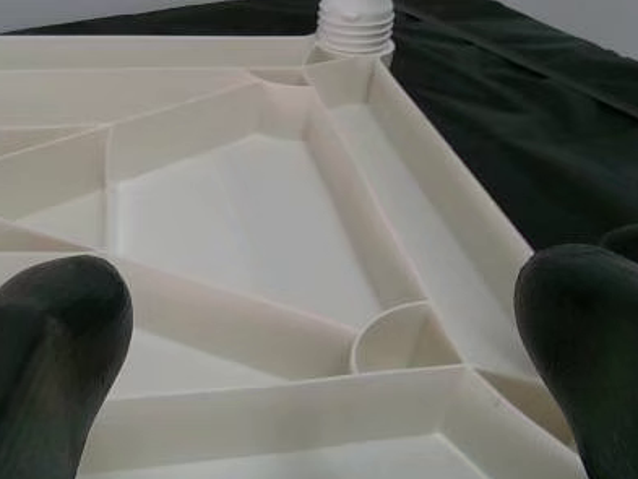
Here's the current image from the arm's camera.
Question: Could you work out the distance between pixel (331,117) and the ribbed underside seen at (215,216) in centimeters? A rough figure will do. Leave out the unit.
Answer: 10

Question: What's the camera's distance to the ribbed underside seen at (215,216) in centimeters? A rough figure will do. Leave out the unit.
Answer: 31

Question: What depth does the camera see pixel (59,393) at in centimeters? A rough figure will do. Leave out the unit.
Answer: 7

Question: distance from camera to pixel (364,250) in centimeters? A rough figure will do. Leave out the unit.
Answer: 29

